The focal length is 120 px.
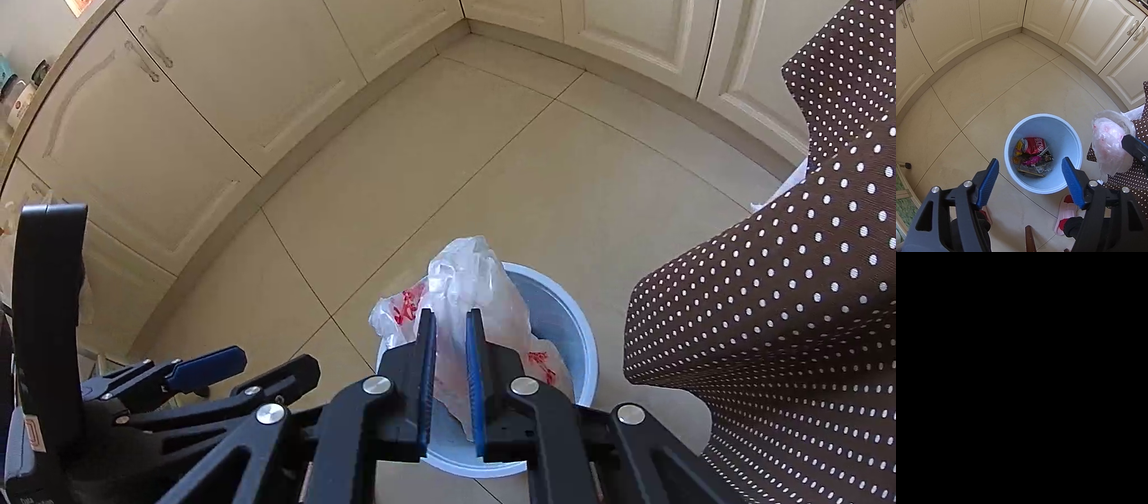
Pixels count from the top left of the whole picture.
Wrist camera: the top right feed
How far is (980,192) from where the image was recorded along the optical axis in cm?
6.9

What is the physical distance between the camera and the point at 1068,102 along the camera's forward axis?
2.319ft

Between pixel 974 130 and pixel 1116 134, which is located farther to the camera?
pixel 974 130

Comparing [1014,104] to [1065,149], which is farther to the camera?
[1014,104]

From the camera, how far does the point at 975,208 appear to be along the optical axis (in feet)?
0.20

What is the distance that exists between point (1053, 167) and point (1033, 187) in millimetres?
209

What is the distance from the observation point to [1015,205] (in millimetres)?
498

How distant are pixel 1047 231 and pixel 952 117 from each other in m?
0.84

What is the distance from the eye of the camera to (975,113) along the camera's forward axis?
2.049 ft

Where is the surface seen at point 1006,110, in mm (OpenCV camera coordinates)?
(-87, -83, 647)

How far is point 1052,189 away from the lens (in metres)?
0.30

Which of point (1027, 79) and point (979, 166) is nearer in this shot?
point (979, 166)

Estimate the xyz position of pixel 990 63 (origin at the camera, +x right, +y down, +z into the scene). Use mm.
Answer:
(-230, -442, 746)

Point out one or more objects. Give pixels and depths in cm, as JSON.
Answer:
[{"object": "light blue bin", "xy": [1071, 139], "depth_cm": 37.9}, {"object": "red can", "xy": [1035, 145], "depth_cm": 54.2}, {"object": "tiled floor", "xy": [994, 101], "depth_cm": 65.8}]

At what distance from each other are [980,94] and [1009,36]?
0.69 metres

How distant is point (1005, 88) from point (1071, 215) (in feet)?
2.59

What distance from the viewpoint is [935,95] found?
63.3cm

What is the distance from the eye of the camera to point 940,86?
0.66m
